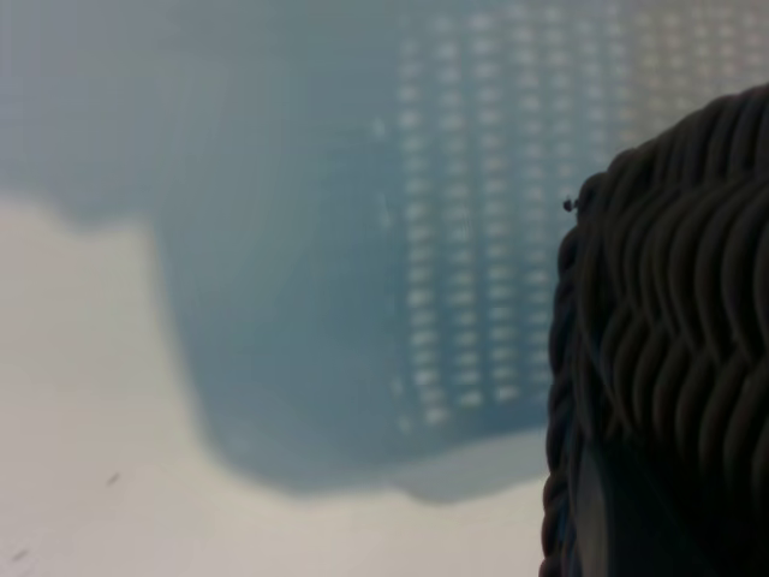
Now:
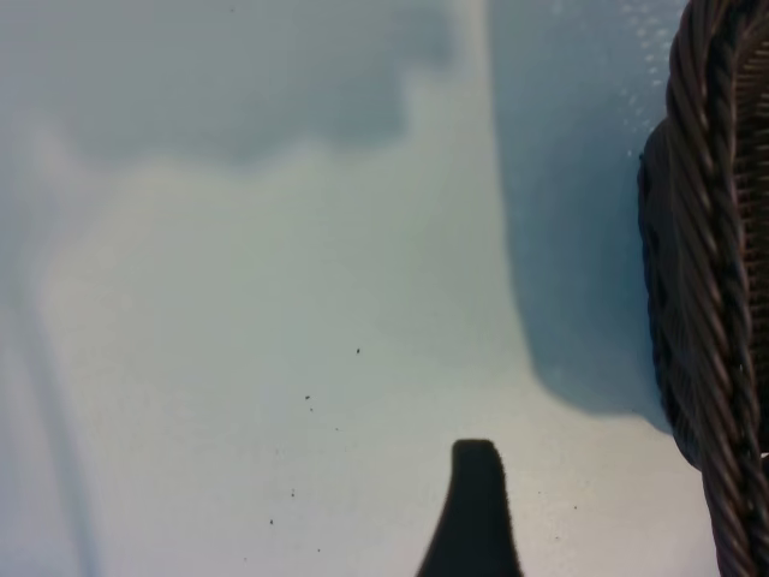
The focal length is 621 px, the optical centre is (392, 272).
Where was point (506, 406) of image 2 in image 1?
[383, 499]
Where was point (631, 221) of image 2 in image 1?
[552, 289]
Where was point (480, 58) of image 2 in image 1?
[415, 62]
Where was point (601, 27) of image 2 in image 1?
[555, 56]
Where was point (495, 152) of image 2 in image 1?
[416, 184]
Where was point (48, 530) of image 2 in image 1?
out of view
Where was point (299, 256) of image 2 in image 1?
[134, 288]
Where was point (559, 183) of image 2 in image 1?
[483, 234]
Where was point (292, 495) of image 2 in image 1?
out of view
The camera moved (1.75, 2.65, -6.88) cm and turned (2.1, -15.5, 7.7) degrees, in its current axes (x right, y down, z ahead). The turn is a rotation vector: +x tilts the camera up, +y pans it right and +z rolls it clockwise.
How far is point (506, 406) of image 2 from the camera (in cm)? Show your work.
In image 1: (383, 499)
Lens distortion: small
Without the rotation = (383, 499) rotated by (-2.1, 15.5, -7.7) degrees = (590, 523)
Shift in y = 523 - 406 = 117 px
Pixels from centre = 523 - 272 = 251 px
Depth = (focal length * move down - pixels from centre * move ahead) / shift = (621 * 2.65 - 251 * (-6.88)) / 117 = (1645.65 - (-1726.88)) / 117 = 3372.53 / 117 = 28.8 cm
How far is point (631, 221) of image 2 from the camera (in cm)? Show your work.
In image 1: (552, 289)
Lens distortion: small
Without the rotation = (552, 289) rotated by (-2.1, 15.5, -7.7) degrees = (752, 279)
Shift in x = 752 - 631 = 121 px
Pixels from centre = 752 - 392 = 360 px
Depth = (focal length * move right - pixels from centre * move ahead) / shift = (621 * 1.75 - 360 * (-6.88)) / 121 = (1086.75 - (-2476.8)) / 121 = 3563.55 / 121 = 29.5 cm
